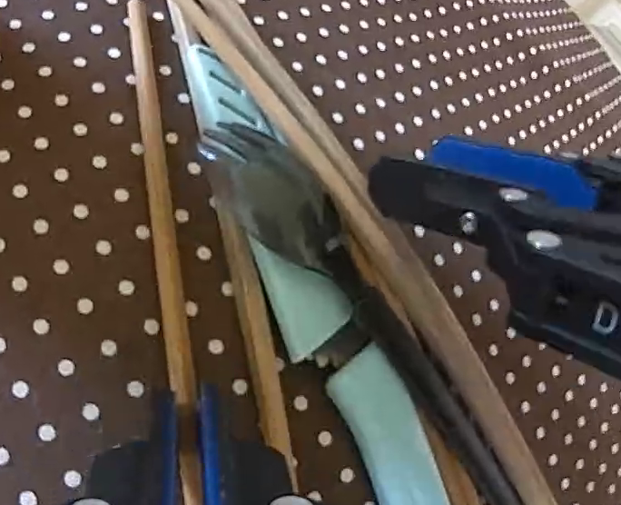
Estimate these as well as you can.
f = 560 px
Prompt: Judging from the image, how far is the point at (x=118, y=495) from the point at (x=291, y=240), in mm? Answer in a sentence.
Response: My estimate is 97 mm.

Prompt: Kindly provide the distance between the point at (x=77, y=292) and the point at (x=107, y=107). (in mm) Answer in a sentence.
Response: They're about 62 mm apart.

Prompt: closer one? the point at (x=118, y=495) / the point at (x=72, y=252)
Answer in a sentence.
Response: The closer one is the point at (x=118, y=495).

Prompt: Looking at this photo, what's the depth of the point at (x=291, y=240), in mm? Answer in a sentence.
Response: Its depth is about 163 mm.

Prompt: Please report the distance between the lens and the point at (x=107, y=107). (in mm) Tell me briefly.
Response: Roughly 162 mm.

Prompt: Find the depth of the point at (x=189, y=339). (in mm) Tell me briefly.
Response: Approximately 147 mm.

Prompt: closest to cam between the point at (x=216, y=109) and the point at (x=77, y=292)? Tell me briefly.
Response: The point at (x=77, y=292), I think.

